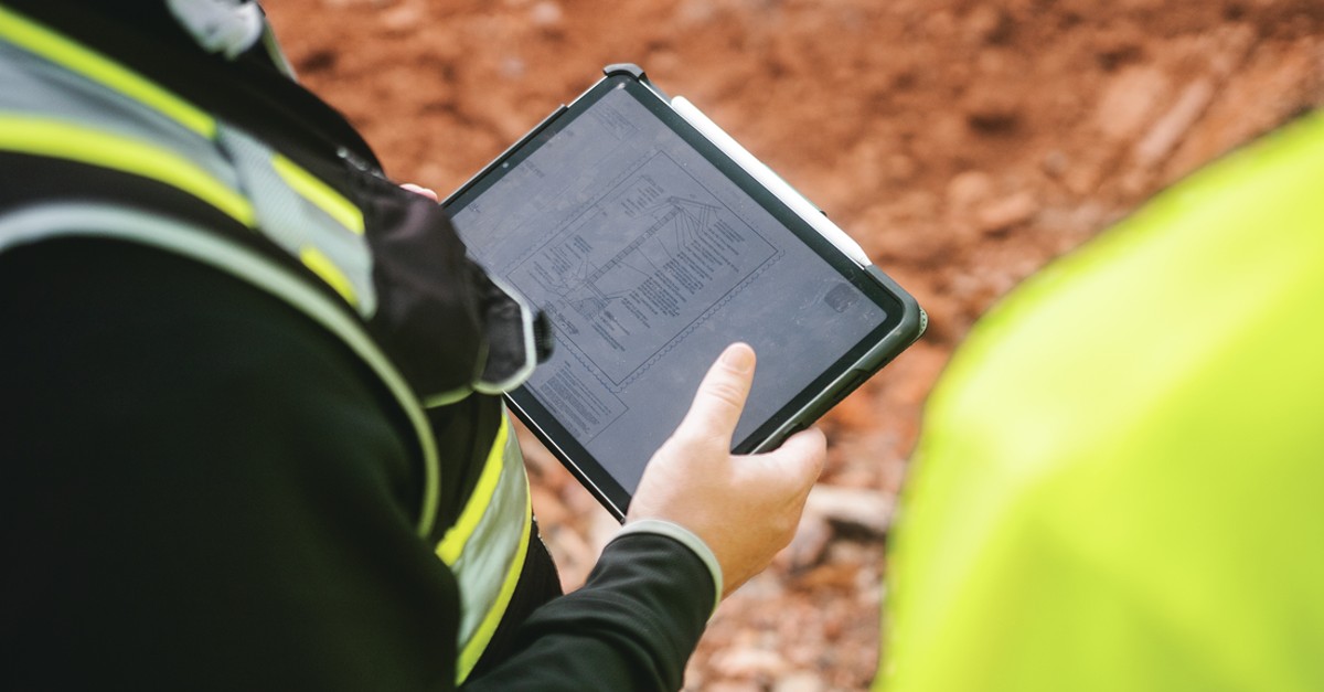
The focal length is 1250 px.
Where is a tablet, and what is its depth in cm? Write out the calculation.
Pixel: (670, 280)
Edge pixels: (479, 172), (853, 387)
Size in pixels = √((853 − 479)² + (387 − 172)²) = 431 px
True size ≈ 28.6 cm
Distance from the camera = focal length × true size / size in pixels = 1250 × 28.6 / 431 = 82.9 cm
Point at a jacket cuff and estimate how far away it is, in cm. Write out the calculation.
Pixel: (686, 542)
Edge pixels: (636, 520), (722, 581)
Size in pixels = √((722 − 636)² + (581 − 520)²) = 105 px
True size ≈ 6.3 cm
Distance from the camera = focal length × true size / size in pixels = 1250 × 6.3 / 105 = 75.0 cm
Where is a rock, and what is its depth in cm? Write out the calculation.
Pixel: (852, 508)
Edge pixels: (809, 498), (892, 518)
Size in pixels = √((892 − 809)² + (518 − 498)²) = 85 px
True size ≈ 8.2 cm
Distance from the camera = focal length × true size / size in pixels = 1250 × 8.2 / 85 = 120.6 cm
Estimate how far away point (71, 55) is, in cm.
46.3
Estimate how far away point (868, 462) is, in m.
1.24
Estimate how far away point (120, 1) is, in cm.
48.7
